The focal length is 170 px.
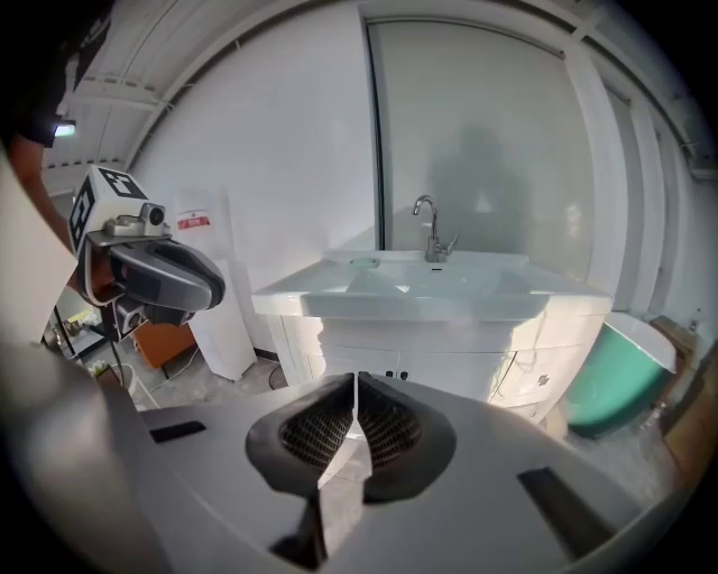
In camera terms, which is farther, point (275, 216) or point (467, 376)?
point (275, 216)

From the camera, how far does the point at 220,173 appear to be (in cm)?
75.3

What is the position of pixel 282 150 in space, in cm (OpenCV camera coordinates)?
(-38.1, -67.3, 65.7)

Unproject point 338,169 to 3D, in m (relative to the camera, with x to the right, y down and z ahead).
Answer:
(-0.093, -0.513, 0.649)

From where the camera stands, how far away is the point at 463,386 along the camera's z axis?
361mm

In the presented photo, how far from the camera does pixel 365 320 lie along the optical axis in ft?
1.12

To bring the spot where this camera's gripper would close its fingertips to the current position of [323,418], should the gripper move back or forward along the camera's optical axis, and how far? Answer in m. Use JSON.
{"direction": "back", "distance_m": 0.037}

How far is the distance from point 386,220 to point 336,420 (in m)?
0.85

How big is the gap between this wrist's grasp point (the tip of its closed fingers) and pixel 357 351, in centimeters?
29.0

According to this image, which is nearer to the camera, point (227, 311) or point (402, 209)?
point (402, 209)

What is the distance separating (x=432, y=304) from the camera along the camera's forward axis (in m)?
0.29

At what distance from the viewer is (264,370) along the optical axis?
1074 millimetres

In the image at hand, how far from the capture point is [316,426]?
65 millimetres

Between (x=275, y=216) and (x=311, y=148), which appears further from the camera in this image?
(x=275, y=216)

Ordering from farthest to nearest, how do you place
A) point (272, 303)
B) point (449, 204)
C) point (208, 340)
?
1. point (208, 340)
2. point (449, 204)
3. point (272, 303)

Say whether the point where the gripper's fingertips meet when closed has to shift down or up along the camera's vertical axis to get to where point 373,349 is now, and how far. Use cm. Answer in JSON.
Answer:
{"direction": "down", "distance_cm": 8.7}

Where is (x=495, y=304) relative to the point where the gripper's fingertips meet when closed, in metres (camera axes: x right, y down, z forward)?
(0.257, -0.022, 0.156)

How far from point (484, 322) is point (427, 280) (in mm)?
351

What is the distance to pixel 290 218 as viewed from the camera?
76.3 centimetres

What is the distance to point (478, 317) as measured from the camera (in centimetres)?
27.7

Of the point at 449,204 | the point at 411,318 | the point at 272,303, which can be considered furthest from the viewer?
the point at 449,204

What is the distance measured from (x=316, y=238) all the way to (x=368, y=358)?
0.60 m

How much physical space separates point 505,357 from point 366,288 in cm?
41.1

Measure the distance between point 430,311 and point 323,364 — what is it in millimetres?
303

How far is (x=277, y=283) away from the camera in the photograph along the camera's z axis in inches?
17.40

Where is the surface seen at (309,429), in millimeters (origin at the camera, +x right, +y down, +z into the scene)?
(-22, 63, 60)

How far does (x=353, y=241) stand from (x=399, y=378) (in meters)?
0.57
